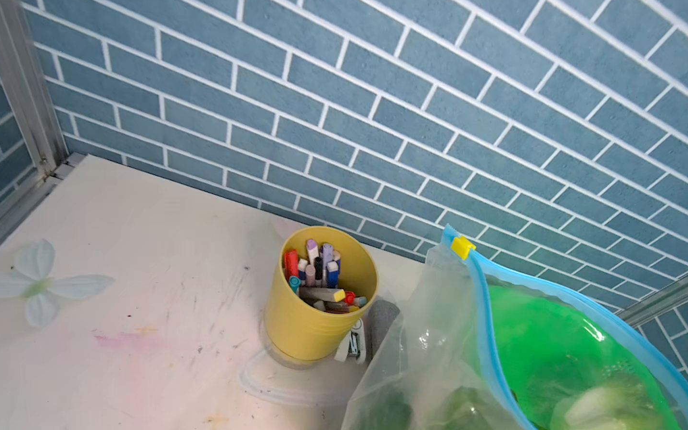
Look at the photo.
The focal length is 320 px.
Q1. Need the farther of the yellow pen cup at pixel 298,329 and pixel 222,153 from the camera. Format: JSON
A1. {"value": "pixel 222,153"}

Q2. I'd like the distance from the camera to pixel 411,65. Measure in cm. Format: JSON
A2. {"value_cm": 43.3}

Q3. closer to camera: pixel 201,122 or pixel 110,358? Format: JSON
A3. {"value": "pixel 110,358"}

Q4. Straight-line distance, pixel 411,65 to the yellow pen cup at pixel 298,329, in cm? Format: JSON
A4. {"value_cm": 33.5}

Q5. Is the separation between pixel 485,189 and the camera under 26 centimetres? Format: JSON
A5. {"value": false}

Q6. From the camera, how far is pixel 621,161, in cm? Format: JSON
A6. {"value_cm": 48.6}

